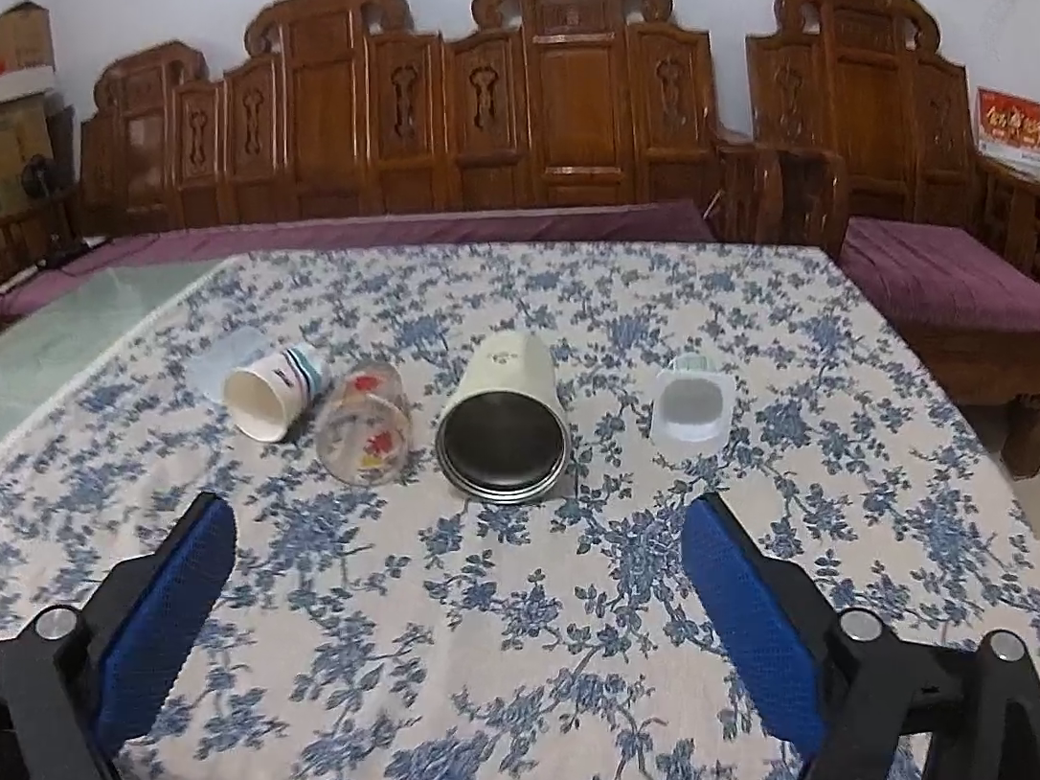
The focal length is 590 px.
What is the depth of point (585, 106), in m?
1.404
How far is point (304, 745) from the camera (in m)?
0.247
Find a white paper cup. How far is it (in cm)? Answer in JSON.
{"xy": [272, 389], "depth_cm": 47.5}
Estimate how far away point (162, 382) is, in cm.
61.1
